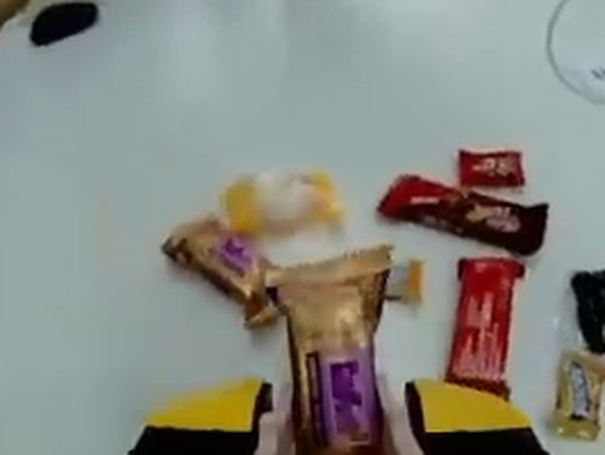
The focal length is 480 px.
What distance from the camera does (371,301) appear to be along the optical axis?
0.136 meters

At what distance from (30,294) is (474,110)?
0.336 meters

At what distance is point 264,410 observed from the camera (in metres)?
0.098

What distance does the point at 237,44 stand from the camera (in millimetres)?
437

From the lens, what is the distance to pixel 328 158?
0.321 metres

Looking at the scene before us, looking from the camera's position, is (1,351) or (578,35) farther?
(578,35)

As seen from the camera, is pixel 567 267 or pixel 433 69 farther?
pixel 433 69

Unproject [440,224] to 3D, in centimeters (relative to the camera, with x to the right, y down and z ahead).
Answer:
(7.8, -0.1, 26.8)

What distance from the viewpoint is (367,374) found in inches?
4.86

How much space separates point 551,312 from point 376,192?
5.07 inches

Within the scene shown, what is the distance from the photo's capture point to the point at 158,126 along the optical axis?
368mm

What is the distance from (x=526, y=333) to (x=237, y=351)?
0.479ft

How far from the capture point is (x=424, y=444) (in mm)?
84

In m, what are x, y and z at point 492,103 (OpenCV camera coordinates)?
(0.144, -0.092, 0.338)

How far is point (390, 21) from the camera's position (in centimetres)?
43.5

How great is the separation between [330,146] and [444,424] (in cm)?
25.9

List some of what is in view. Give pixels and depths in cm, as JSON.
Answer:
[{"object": "white table", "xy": [355, 51], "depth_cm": 40.5}, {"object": "orange-brown snack packet", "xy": [333, 369], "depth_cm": 12.5}]

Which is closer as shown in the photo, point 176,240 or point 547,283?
point 547,283
